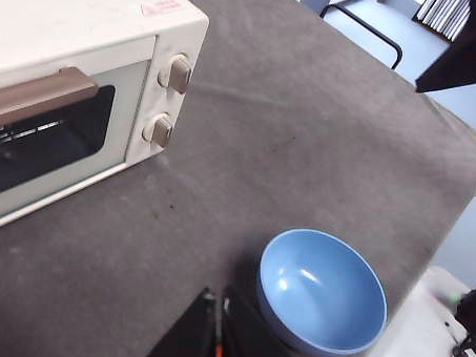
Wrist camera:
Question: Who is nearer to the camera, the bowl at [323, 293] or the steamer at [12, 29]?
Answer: The steamer.

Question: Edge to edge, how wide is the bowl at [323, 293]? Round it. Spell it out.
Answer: Fourteen centimetres.

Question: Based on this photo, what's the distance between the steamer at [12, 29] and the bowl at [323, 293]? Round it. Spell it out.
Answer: Thirty-nine centimetres.

